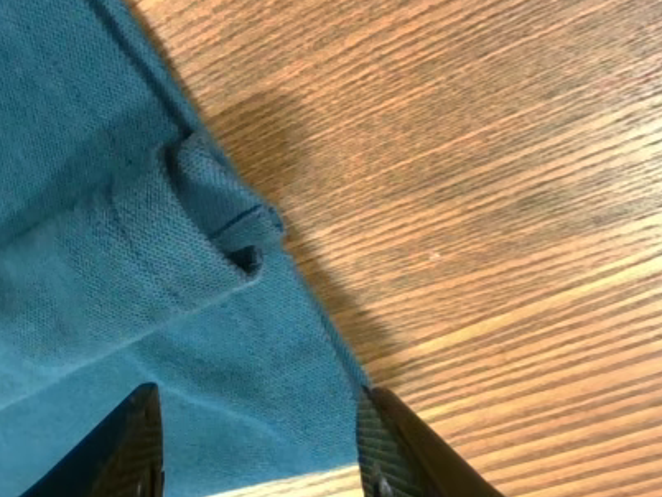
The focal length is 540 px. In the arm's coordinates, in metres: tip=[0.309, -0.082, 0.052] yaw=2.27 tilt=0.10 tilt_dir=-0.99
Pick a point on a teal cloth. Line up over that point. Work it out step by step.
Teal cloth: at (18, 259)
Where the gripper would land: (294, 243)
Offset right in the picture ~ -0.080 m
Offset up in the picture ~ -0.006 m
Picture right, in the arm's axes = (cos(yaw), sin(yaw)) = (cos(2.27), sin(2.27)) = (-0.644, 0.765)
Picture up, in the arm's axes = (-sin(yaw), cos(yaw)) = (-0.765, -0.644)
Move = offset right * picture right + offset up * picture up = -0.080 * (-0.644, 0.765) + (-0.006) * (-0.765, -0.644) = (0.056, -0.057) m
New position = tip + move = (0.309, -0.082) + (0.056, -0.057) = (0.365, -0.139) m
Length of the move = sqrt(0.056**2 + (-0.057)**2) = 0.080 m
Lined up already (within 0.02 m)? 0.080 >= 0.02, so no
